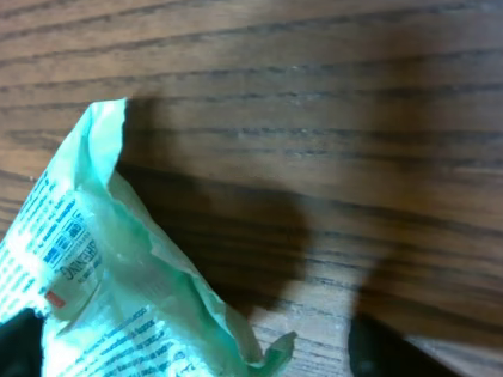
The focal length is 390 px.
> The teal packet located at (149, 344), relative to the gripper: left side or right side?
Left
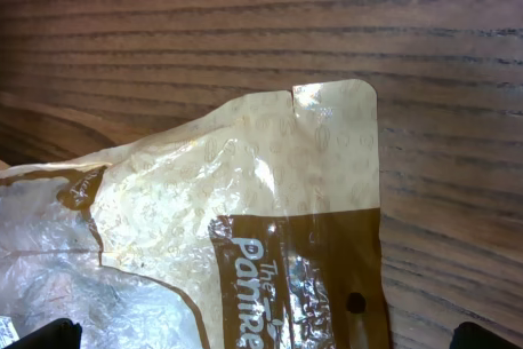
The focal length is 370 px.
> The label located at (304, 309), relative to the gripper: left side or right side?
Right
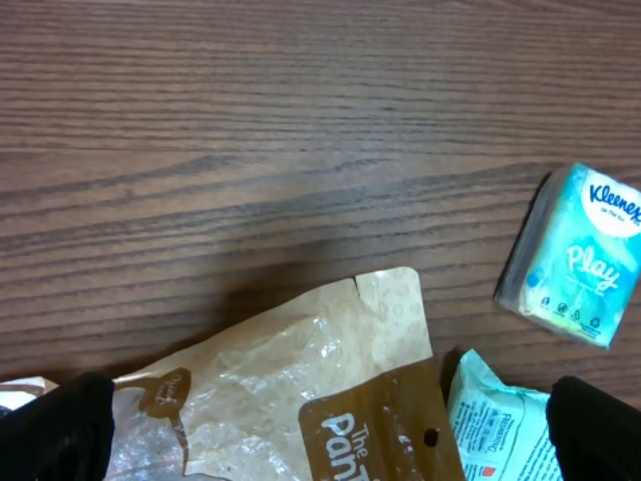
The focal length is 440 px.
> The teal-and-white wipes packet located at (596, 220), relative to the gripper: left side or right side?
Right
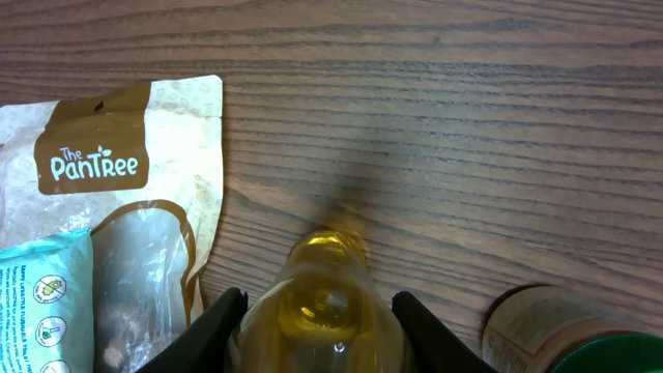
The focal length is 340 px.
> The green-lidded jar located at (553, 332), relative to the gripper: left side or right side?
Right
